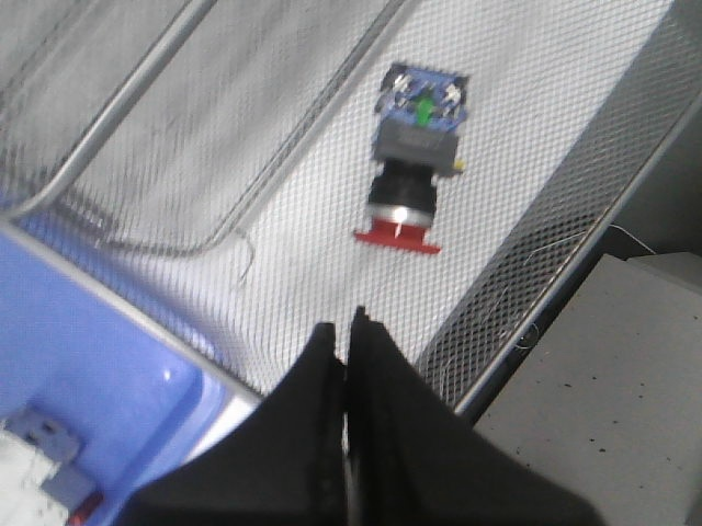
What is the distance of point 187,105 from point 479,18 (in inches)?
7.28

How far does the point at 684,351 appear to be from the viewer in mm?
661

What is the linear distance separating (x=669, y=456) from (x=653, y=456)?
19 millimetres

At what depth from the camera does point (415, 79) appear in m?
0.21

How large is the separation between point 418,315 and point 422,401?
0.24 m

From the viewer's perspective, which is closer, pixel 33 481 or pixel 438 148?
pixel 438 148

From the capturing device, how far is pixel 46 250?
0.659ft

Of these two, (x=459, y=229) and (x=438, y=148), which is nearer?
(x=438, y=148)

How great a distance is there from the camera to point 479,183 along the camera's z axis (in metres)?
0.33

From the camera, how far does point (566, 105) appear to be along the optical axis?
0.33m

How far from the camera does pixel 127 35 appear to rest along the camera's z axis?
1.062 ft

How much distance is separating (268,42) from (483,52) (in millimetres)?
130

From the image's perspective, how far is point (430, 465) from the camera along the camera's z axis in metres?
0.07

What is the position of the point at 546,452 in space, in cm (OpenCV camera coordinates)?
(26.7, 29.3, 74.4)

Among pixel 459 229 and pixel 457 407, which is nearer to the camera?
pixel 457 407

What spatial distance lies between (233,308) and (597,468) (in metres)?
0.55

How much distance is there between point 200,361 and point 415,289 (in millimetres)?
154

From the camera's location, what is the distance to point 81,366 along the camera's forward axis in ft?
1.05

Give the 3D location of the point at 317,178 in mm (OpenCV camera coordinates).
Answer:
(-21, -37, 327)

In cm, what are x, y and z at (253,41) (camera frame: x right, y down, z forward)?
(-5.9, -11.9, 32.5)

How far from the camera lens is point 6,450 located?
0.28 meters

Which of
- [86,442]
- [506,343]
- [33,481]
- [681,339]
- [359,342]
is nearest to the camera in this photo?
[359,342]

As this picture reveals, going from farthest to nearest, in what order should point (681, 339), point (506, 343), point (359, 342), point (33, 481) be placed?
1. point (681, 339)
2. point (33, 481)
3. point (506, 343)
4. point (359, 342)
